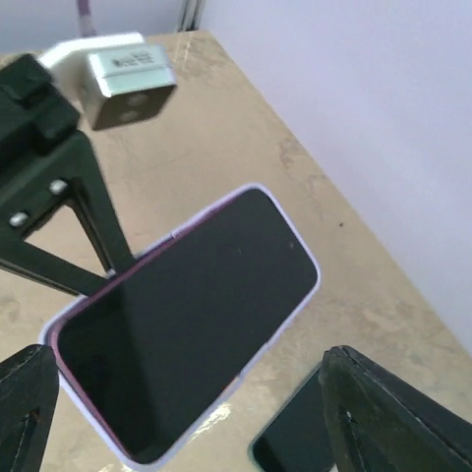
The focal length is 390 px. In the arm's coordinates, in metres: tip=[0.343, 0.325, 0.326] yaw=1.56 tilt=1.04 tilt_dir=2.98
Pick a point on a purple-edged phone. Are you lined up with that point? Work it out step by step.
Purple-edged phone: pixel (151, 349)
Spot straight below the gripper: (144, 410)
Gap right in the image ≈ 0.002 m
Gap up in the image ≈ 0.025 m
Image right, in the arm's axes = (cos(yaw), sin(yaw)) = (cos(1.56), sin(1.56)) = (0.011, 1.000)
Image up, in the arm's axes = (-sin(yaw), cos(yaw)) = (-1.000, 0.011)
Move = gap right × image right + gap up × image up = 0.002 × (0.011, 1.000) + 0.025 × (-1.000, 0.011) = (-0.025, 0.002) m
Goal = tip + move = (0.343, 0.325) + (-0.025, 0.002) = (0.318, 0.327) m
Distance to move = √((-0.025)² + 0.002²) = 0.025 m
Lined up (within 0.02 m)? 0.025 ≥ 0.02, so no
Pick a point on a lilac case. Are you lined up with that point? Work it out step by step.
Lilac case: pixel (86, 408)
Spot straight below the gripper: (144, 410)
Gap right in the image ≈ -0.023 m
Gap up in the image ≈ 0.000 m
Image right, in the arm's axes = (cos(yaw), sin(yaw)) = (cos(1.56), sin(1.56)) = (0.011, 1.000)
Image up, in the arm's axes = (-sin(yaw), cos(yaw)) = (-1.000, 0.011)
Move = gap right × image right + gap up × image up = -0.023 × (0.011, 1.000) + 0.000 × (-1.000, 0.011) = (0.000, -0.023) m
Goal = tip + move = (0.343, 0.325) + (0.000, -0.023) = (0.343, 0.302) m
Distance to move = √(0.000² + (-0.023)²) = 0.023 m
Lined up (within 0.02 m)? 0.023 ≥ 0.02, so no
